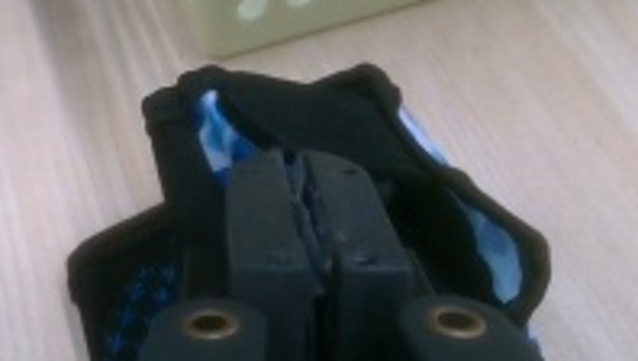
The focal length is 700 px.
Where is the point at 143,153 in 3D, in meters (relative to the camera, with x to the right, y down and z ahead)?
(-0.050, -0.008, 0.193)

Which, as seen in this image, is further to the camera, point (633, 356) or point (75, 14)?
point (75, 14)

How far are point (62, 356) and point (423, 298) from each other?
0.117m

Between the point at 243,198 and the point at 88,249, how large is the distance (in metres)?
0.091

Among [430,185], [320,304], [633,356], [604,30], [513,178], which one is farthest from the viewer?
[604,30]

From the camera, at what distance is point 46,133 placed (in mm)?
193

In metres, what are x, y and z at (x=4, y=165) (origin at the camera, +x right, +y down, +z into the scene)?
(-0.088, -0.004, 0.186)

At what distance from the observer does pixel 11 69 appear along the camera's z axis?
0.662ft

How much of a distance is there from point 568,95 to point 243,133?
0.400 feet

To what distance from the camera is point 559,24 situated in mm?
233

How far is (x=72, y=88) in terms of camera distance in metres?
0.201

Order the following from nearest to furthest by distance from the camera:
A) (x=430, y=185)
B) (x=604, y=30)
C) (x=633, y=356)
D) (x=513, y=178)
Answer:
1. (x=430, y=185)
2. (x=633, y=356)
3. (x=513, y=178)
4. (x=604, y=30)

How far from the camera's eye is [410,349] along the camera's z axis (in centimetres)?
6.9

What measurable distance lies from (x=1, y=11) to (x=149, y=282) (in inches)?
4.40

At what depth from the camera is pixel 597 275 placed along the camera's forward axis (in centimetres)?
19.1

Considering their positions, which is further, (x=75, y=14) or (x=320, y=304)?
(x=75, y=14)

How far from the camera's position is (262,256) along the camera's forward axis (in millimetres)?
79

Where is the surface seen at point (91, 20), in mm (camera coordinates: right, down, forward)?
(-72, -51, 214)

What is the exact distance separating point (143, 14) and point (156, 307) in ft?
0.338

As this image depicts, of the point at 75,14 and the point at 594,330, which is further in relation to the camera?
the point at 75,14

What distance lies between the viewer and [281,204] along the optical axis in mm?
91

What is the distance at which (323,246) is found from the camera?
8.5 cm

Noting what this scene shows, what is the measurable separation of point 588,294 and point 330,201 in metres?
0.121
